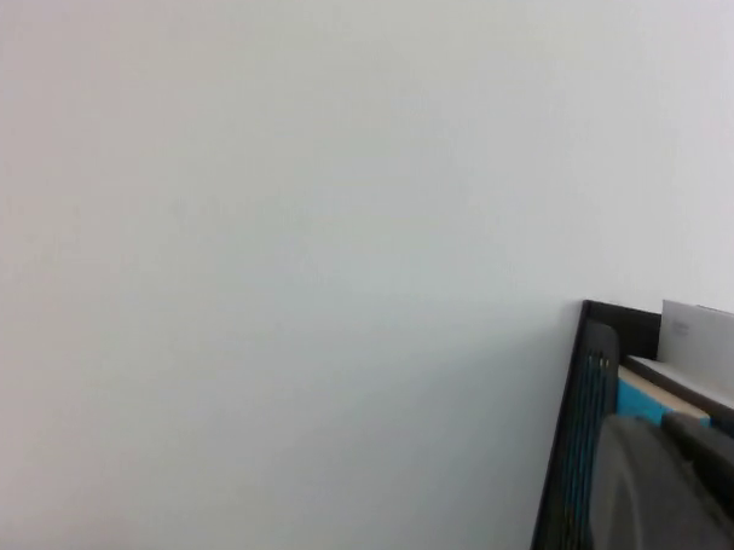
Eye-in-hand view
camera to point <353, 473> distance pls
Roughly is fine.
Depth: 59 centimetres.

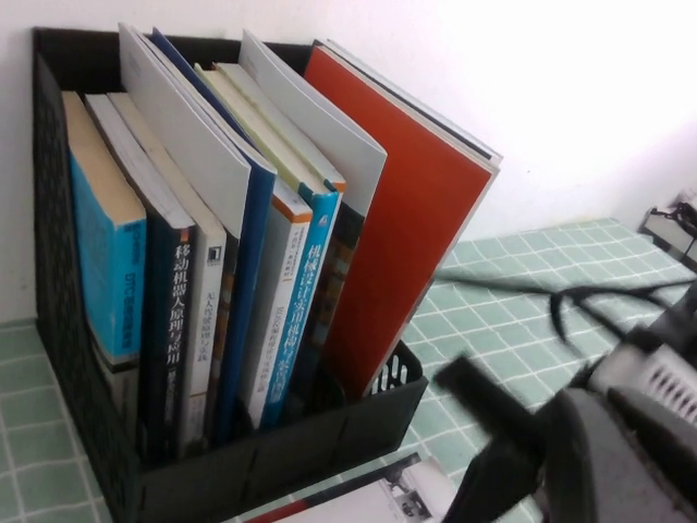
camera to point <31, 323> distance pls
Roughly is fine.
Depth: 62 centimetres.

